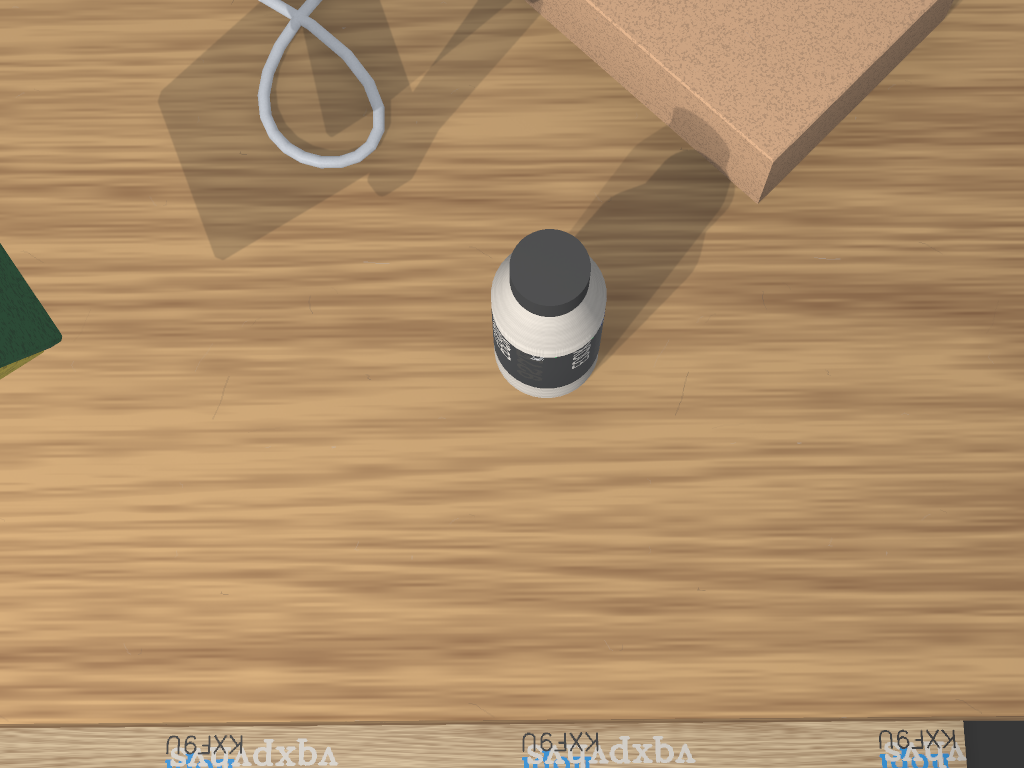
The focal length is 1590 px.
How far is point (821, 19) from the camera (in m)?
0.668
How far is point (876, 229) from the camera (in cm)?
69.2
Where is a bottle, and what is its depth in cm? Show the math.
Position in the image: (548, 314)
Opposite edges: (492, 313), (604, 313)
Size in the image = 604 - 492 = 112 px
True size ≈ 4.3 cm
Distance from the camera = focal length · true size / size in the image = 1590 · 4.3 / 112 = 61.0 cm
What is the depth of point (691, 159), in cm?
70.2
